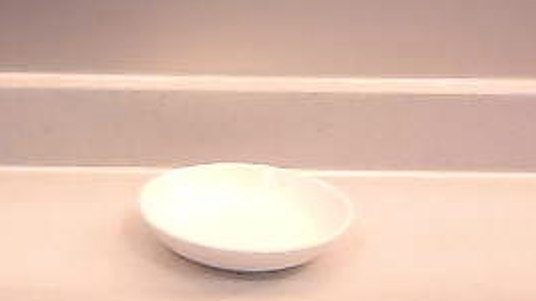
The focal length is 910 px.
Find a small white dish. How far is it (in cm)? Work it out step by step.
Location: (241, 217)
Endpoints: (143, 216), (352, 216)
Size in the image = 352 − 143 = 209 px
Real size ≈ 10.0 cm
Distance = focal length × real size / size in the image = 910 × 10.0 / 209 = 43.5 cm
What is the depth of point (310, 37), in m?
0.52
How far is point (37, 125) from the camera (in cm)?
52.4
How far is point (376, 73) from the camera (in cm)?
53.4
